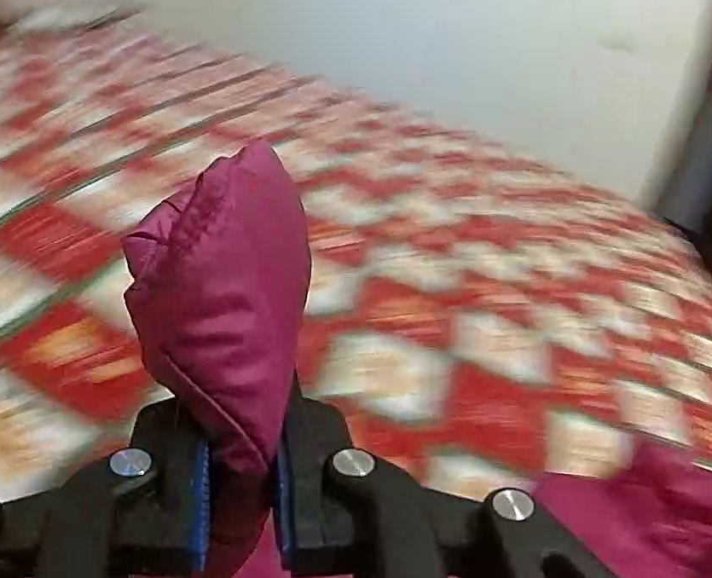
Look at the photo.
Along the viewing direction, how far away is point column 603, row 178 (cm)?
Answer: 211.0 centimeters
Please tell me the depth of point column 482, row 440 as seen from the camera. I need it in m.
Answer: 0.368 meters
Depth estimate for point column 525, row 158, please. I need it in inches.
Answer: 48.7 inches
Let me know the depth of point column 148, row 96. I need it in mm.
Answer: 757 millimeters
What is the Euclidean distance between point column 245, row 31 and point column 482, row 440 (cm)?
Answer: 201.4 centimeters
